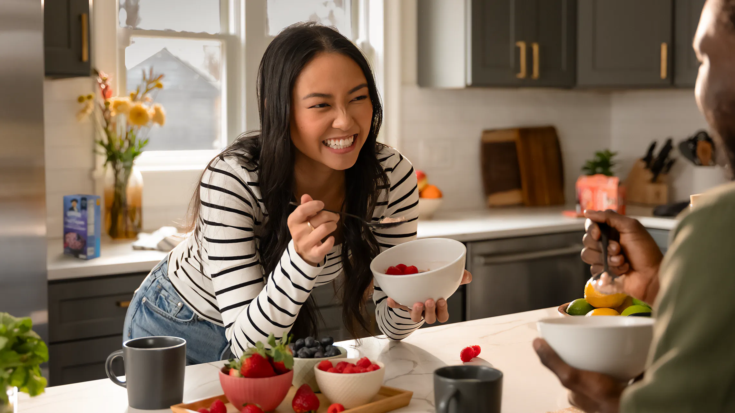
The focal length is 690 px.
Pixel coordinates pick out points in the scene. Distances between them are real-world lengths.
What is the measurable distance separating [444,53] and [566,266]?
4.06 feet

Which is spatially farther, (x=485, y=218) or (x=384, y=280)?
(x=485, y=218)

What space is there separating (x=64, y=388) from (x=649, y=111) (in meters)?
3.81

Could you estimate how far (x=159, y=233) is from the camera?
110 inches

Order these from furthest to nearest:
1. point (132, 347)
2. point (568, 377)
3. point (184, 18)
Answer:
point (184, 18)
point (132, 347)
point (568, 377)

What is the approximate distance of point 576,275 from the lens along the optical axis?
344cm

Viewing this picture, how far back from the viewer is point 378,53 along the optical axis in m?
3.62

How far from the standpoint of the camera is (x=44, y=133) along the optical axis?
223 centimetres

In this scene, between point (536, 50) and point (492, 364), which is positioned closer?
point (492, 364)

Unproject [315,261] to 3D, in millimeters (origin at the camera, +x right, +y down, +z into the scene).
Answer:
(-103, 107, 1351)

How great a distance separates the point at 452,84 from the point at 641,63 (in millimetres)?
1018

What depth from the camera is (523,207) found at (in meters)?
4.00

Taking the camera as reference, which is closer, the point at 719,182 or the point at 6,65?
the point at 6,65

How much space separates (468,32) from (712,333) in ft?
9.95

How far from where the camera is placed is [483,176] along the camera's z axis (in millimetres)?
3932

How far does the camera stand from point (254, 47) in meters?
3.34

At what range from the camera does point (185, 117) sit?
328 cm

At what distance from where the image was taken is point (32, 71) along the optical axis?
2.10 metres

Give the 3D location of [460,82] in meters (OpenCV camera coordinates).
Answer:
(0.47, -0.62, 3.45)

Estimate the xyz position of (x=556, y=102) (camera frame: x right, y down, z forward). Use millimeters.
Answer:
(1153, -631, 4195)

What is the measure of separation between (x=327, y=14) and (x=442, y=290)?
2.61 meters

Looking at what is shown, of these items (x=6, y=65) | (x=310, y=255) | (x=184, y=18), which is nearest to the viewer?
(x=310, y=255)

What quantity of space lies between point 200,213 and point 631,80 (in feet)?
9.24
